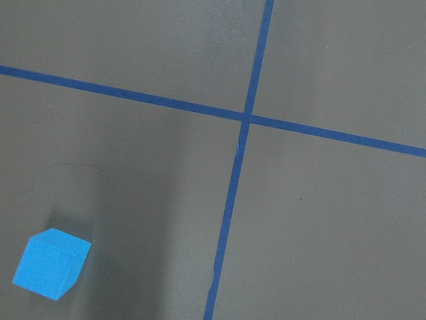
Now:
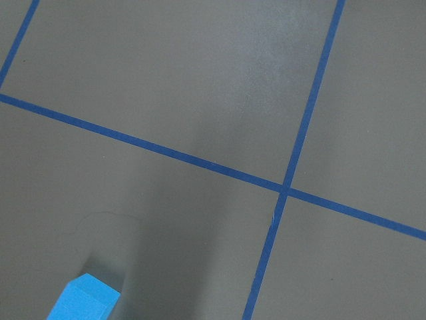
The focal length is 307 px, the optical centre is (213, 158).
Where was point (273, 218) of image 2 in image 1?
[238, 147]
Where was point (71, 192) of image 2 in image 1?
[21, 148]
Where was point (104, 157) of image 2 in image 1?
[50, 106]
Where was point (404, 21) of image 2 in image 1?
out of view
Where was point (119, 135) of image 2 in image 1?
[63, 80]
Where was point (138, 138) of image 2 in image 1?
[84, 81]
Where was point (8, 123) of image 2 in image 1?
out of view
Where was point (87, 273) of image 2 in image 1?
[52, 228]
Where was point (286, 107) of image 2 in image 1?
[239, 30]
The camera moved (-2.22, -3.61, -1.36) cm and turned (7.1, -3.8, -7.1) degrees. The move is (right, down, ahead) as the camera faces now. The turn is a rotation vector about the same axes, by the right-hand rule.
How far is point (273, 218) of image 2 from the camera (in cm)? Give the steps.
In image 1: (238, 147)
Lens distortion: small
Corrected for the turn = (238, 147) rotated by (-7.1, 3.8, 7.1) degrees = (258, 190)
Disparity in y = 190 - 218 = -28 px
Pixels from centre = 190 - 158 = 32 px
Depth = (focal length * move down - pixels from centre * move ahead) / disparity = (307 * (-3.61) - 32 * (-1.36)) / (-28) = (-1108.27 - (-43.52)) / (-28) = -1064.75 / (-28) = 38.0 cm
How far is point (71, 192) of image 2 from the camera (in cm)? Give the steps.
In image 1: (21, 148)
Lens distortion: small
Corrected for the turn = (21, 148) rotated by (-7.1, 3.8, 7.1) degrees = (49, 164)
Disparity in y = 164 - 192 = -28 px
Pixels from centre = 164 - 158 = 6 px
Depth = (focal length * move down - pixels from centre * move ahead) / disparity = (307 * (-3.61) - 6 * (-1.36)) / (-28) = (-1108.27 - (-8.16)) / (-28) = -1100.11 / (-28) = 39.3 cm
